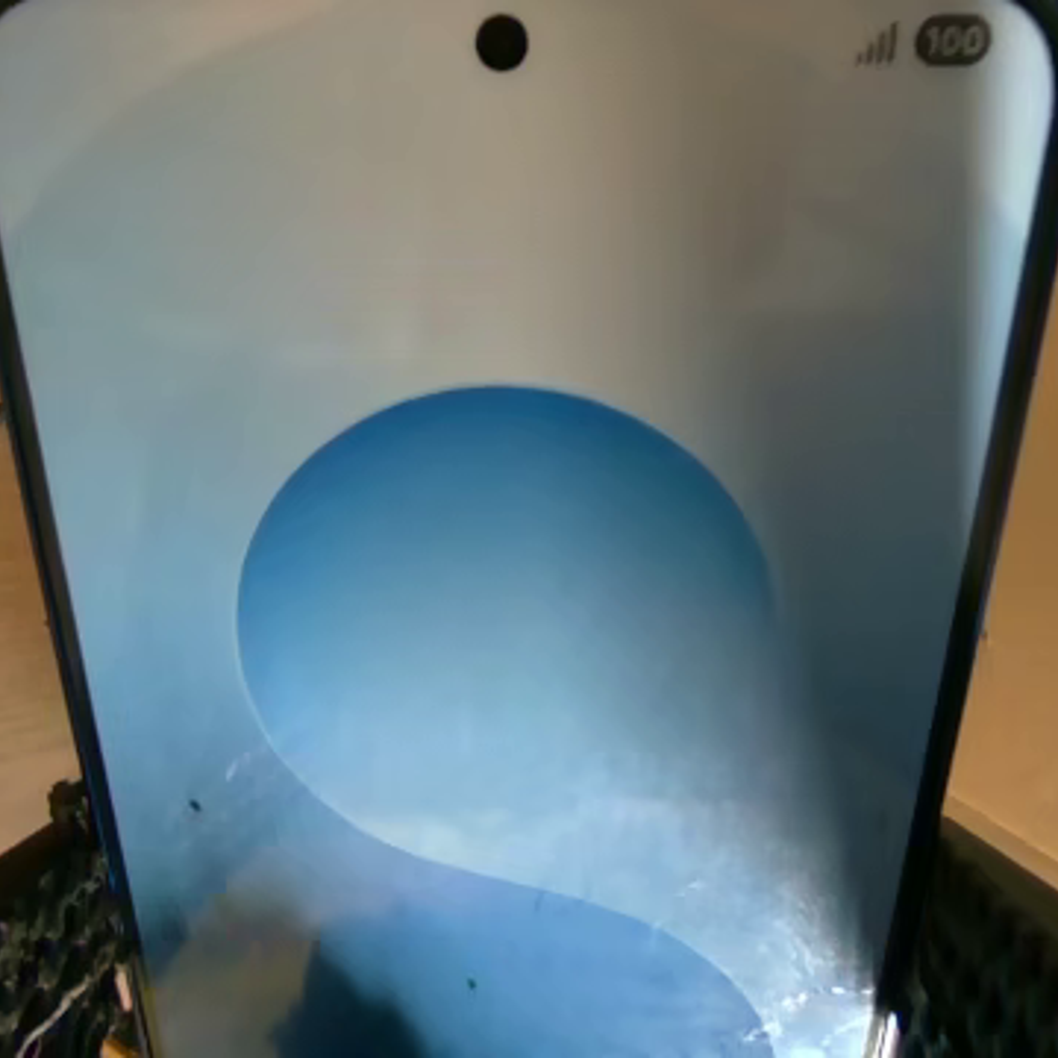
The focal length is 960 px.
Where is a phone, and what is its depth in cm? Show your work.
Location: (518, 298)
Opposite edges: (33, 528), (1000, 528)
Apparent span = 1000 - 33 = 967 px
Real span ~ 7.3 cm
Distance = focal length * real span / apparent span = 960 * 7.3 / 967 = 7.2 cm
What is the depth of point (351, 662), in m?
0.078
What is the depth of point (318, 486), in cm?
7.2
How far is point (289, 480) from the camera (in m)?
0.072
